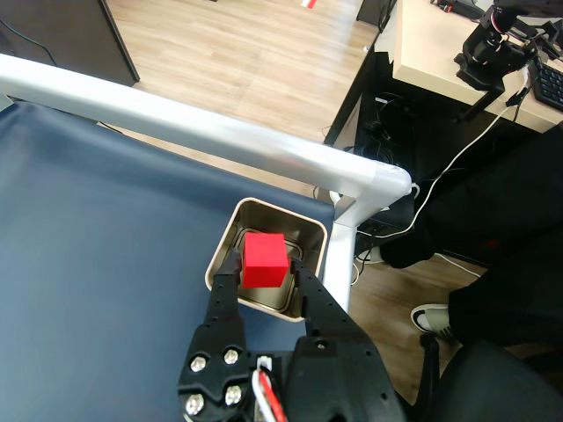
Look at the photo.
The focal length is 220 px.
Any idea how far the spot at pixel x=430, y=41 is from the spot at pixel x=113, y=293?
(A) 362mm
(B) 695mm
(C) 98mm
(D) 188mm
B
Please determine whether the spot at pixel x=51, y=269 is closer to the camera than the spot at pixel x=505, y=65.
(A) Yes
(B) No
A
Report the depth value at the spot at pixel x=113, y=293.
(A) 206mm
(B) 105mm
A
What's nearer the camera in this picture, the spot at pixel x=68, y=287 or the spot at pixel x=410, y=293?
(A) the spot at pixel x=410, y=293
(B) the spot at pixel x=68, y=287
B
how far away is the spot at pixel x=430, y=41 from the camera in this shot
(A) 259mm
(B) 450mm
B
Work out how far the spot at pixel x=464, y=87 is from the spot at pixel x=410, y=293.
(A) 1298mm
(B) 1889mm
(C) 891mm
C
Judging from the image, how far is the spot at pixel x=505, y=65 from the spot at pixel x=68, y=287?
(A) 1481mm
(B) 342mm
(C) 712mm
C
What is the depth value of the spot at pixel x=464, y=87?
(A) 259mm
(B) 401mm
B
